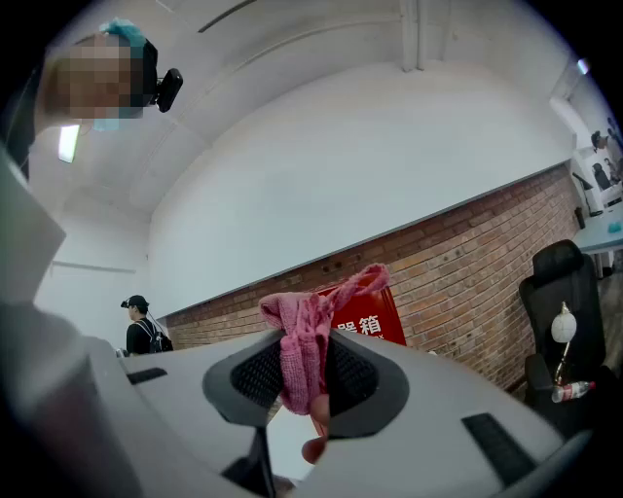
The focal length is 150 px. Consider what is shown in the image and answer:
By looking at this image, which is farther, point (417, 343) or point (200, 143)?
point (200, 143)

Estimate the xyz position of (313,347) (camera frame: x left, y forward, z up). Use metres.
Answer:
(-0.004, 0.087, -0.060)

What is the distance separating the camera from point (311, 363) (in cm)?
8.5

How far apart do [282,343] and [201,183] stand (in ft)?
5.755

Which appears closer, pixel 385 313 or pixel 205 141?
pixel 385 313

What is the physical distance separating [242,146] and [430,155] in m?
1.413

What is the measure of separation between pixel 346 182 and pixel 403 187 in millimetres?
294

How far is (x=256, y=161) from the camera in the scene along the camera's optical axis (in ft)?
3.173

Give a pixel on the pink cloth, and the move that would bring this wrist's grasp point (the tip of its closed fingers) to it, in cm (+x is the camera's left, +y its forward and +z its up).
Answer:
[304,345], offset (-0.5, -2.0, -0.5)

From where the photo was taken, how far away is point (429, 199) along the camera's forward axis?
1.846 feet

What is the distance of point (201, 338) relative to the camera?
114.2 cm

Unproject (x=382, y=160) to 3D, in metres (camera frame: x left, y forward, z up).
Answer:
(-0.402, 0.662, 0.510)

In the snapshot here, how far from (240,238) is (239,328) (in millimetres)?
666

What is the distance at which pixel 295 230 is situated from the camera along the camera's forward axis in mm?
777

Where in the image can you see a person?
(141, 326)

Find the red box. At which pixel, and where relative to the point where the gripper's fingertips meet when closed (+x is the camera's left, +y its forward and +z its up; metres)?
[365, 316], offset (-0.149, 0.224, -0.097)

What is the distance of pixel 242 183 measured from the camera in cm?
97.8

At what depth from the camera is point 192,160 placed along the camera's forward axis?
1.386m

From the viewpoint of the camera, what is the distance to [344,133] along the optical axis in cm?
75.8

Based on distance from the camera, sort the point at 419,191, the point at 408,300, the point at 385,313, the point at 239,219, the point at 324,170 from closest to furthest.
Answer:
the point at 385,313, the point at 419,191, the point at 408,300, the point at 324,170, the point at 239,219
